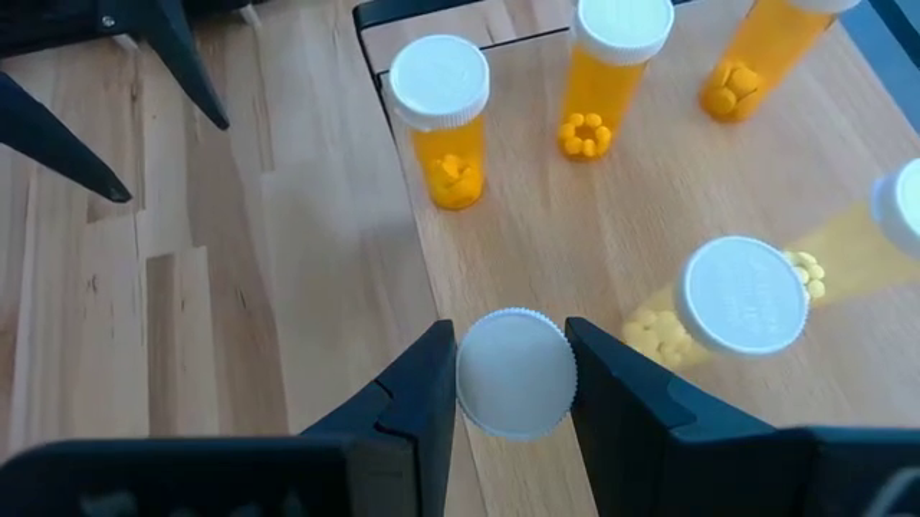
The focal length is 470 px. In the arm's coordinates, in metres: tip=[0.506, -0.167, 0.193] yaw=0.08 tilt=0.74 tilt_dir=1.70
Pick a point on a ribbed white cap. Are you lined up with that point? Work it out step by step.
Ribbed white cap: at (516, 369)
Where the gripper would land if it went straight down: (514, 338)
Gap right in the picture ≈ 0.000 m
Gap up in the picture ≈ -0.009 m
Picture right, in the arm's axes = (cos(yaw), sin(yaw)) = (cos(0.08), sin(0.08)) = (0.997, 0.080)
Picture up, in the arm's axes = (-sin(yaw), cos(yaw)) = (-0.080, 0.997)
Move = gap right × picture right + gap up × picture up = 0.000 × (0.997, 0.080) + (-0.009) × (-0.080, 0.997) = (0.001, -0.009) m
New position = tip + move = (0.506, -0.167) + (0.001, -0.009) = (0.507, -0.176) m
Length of the move = √(0.001² + (-0.009)²) = 0.009 m
Lined up (within 0.02 m)? 0.009 < 0.02, so yes
